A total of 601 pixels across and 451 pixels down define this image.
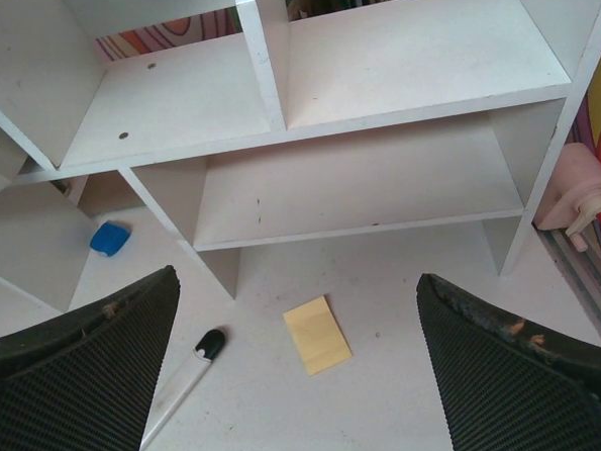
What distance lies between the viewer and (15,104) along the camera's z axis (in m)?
0.279

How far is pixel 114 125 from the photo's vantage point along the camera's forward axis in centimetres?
32.8

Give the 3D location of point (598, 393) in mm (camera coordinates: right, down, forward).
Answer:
(46, 26, 60)

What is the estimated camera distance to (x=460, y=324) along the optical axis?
111 millimetres

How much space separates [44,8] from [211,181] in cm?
20.6

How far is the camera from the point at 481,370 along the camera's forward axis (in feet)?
0.323

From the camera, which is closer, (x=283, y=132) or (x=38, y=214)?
(x=283, y=132)

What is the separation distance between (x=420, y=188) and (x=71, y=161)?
0.992 ft

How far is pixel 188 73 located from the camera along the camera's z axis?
1.149 feet

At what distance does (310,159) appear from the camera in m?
0.434

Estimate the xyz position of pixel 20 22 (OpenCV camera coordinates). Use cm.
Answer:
(-20.4, -14.8, 29.3)

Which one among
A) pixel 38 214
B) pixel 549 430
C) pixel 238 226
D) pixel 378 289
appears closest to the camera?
pixel 549 430

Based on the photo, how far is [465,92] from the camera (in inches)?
10.24

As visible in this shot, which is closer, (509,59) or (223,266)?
(509,59)

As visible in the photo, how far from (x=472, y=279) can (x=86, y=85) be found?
43.4 centimetres

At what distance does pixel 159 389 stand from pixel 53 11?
1.254 ft

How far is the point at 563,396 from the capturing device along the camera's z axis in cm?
6.8

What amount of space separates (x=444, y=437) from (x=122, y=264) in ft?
1.519

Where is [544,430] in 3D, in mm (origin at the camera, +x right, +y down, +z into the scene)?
(45, 38, 73)

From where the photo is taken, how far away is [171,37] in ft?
2.203

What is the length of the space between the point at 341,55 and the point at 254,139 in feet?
0.332

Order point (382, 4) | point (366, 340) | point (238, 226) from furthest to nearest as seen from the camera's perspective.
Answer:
point (366, 340) > point (238, 226) > point (382, 4)

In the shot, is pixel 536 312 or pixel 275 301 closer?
pixel 536 312
